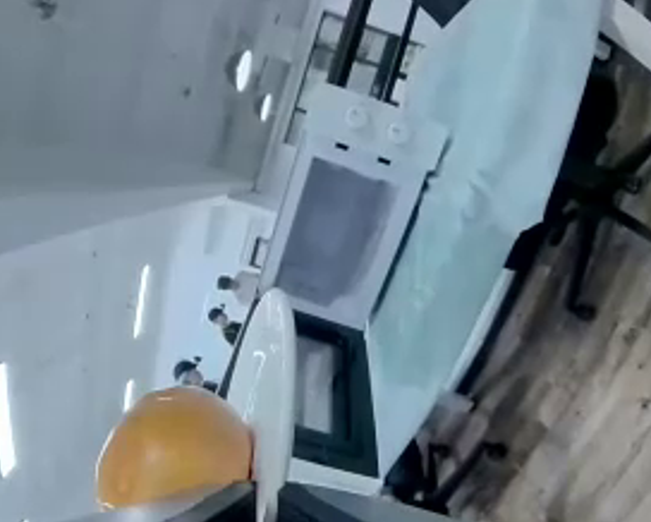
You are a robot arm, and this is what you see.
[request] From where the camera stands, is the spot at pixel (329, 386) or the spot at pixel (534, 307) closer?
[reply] the spot at pixel (329, 386)
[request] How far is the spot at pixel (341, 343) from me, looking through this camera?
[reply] 681 mm
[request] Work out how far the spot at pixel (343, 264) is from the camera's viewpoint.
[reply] 719 mm
